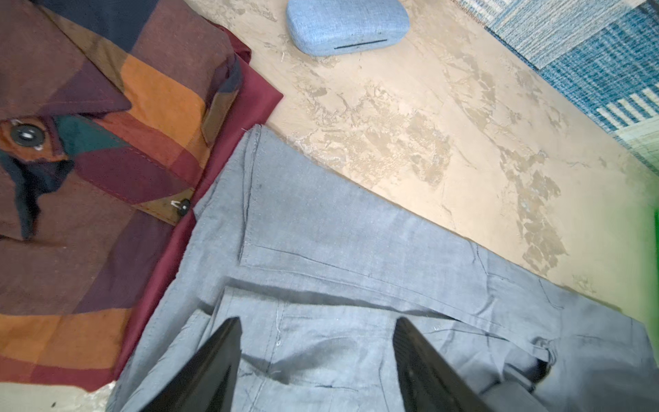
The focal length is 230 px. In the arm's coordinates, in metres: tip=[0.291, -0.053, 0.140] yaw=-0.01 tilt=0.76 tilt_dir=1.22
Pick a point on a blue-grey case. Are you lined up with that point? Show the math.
Blue-grey case: at (333, 27)
Going straight down, the gripper lands at: (275, 296)
Error right in the image ≈ 0.049 m
Error up in the image ≈ 0.253 m
Image right, in the arm's axes = (cos(yaw), sin(yaw)) = (cos(-0.01), sin(-0.01)) = (1.000, -0.010)
Image up, in the arm's axes = (-sin(yaw), cos(yaw)) = (0.010, 1.000)
Move = error right · image right + error up · image up = 0.049 · (1.000, -0.010) + 0.253 · (0.010, 1.000) = (0.052, 0.253) m
New position = tip + move = (0.291, -0.053) + (0.052, 0.253) = (0.343, 0.200) m
Distance to move = √(0.052² + 0.253²) = 0.258 m
Lined up (within 0.02 m)? 0.258 ≥ 0.02, so no
